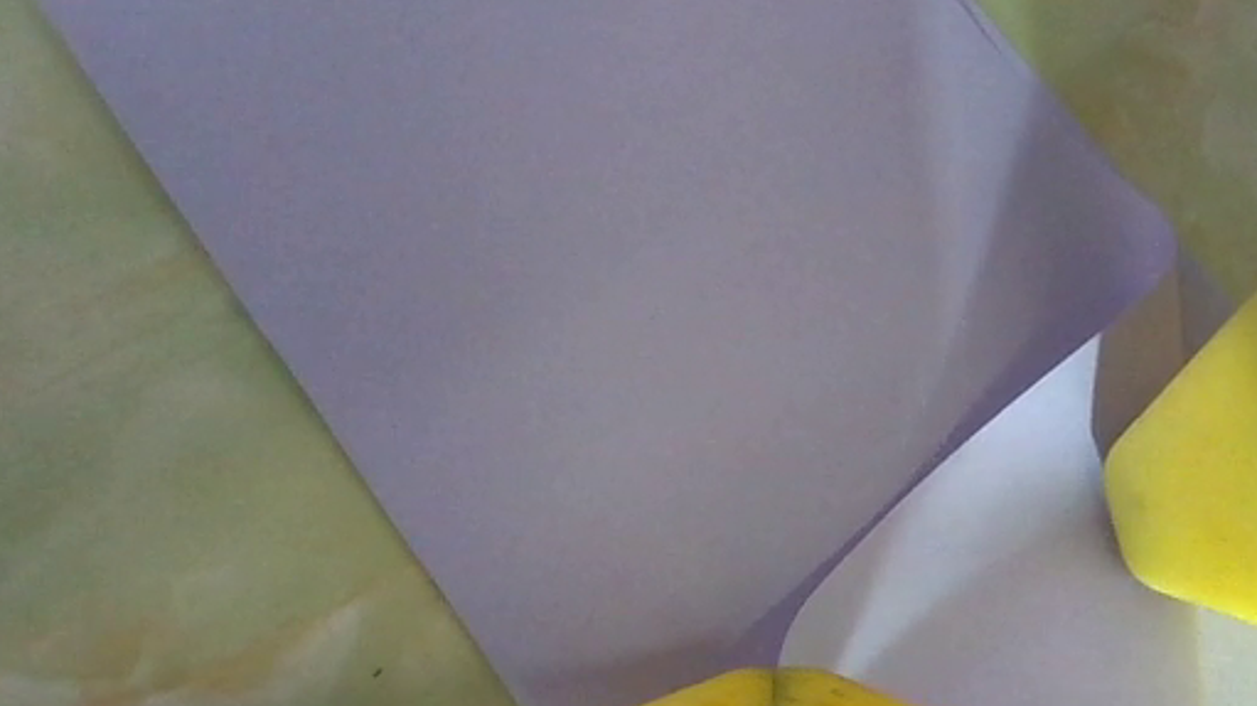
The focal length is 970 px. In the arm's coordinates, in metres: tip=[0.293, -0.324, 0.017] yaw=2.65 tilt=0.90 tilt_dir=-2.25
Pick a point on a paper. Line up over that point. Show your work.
Paper: at (635, 205)
Where the gripper would land: (767, 663)
Error right in the image ≈ -0.017 m
Error up in the image ≈ 0.050 m
Image right, in the arm's axes = (cos(yaw), sin(yaw)) = (cos(2.65), sin(2.65)) = (-0.882, 0.472)
Image up, in the arm's axes = (-sin(yaw), cos(yaw)) = (-0.472, -0.882)
Move = error right × image right + error up × image up = -0.017 × (-0.882, 0.472) + 0.050 × (-0.472, -0.882) = (-0.009, -0.052) m
Goal = tip + move = (0.293, -0.324) + (-0.009, -0.052) = (0.284, -0.376) m
Distance to move = √((-0.009)² + (-0.052)²) = 0.053 m
Lined up before the move (within 0.02 m)? 0.053 ≥ 0.02, so no
